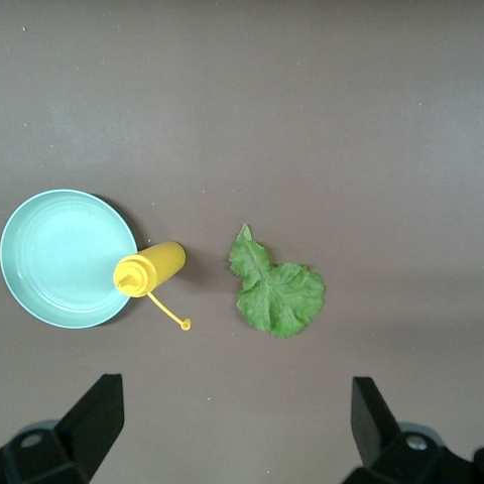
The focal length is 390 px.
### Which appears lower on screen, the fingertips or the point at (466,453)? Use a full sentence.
In the picture, the point at (466,453) appears lower than the fingertips.

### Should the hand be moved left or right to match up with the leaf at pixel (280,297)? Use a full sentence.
The leaf at pixel (280,297) lies to the gripper's right.

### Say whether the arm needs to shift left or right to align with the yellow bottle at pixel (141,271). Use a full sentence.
The side of the gripper that the yellow bottle at pixel (141,271) is on is the left.

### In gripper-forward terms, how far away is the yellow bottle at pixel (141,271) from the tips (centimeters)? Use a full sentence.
The yellow bottle at pixel (141,271) lies ahead of the gripper tips, along the gripper axis, by 25.3 cm.

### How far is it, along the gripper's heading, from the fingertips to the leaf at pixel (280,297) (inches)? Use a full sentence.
Along the gripper's pointing direction, the leaf at pixel (280,297) lies ahead of the fingertips by 15.3 in.

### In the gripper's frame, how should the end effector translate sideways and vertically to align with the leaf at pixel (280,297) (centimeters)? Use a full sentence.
To center the leaf at pixel (280,297) on the tool axis, the gripper moves 3.4 cm right and 6.3 cm down.

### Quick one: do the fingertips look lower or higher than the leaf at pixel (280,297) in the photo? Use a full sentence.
The fingertips are lower in the photo.

